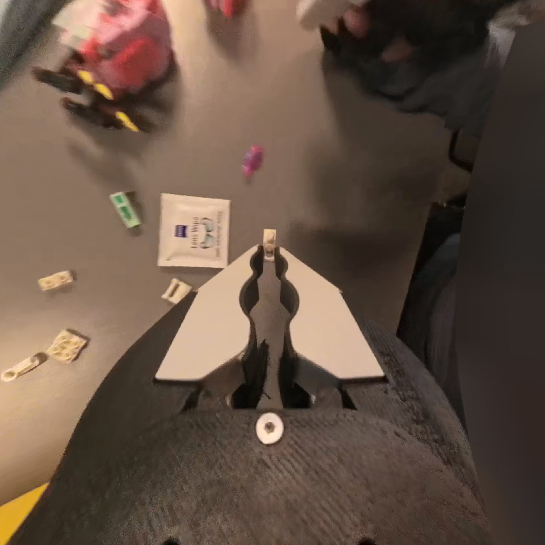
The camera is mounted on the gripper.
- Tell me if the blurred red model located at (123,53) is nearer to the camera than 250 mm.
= yes
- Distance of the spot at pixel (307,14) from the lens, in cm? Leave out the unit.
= 13.3
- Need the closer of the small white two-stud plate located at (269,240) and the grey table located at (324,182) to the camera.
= small white two-stud plate
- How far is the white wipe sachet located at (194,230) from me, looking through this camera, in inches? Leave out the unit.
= 6.9
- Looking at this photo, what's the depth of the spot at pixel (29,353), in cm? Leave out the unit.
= 15.2
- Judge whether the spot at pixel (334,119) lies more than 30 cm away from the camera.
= no
